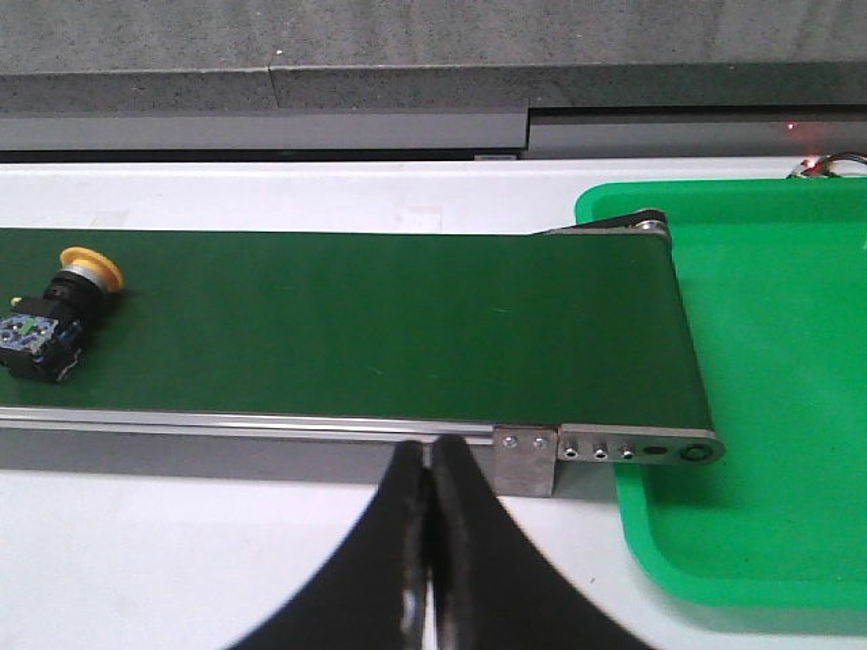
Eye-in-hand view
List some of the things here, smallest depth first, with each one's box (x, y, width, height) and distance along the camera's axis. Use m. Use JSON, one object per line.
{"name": "dark green board", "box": [0, 230, 710, 198], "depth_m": 0.378}
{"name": "green plastic tray", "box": [576, 179, 291, 429], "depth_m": 0.486}

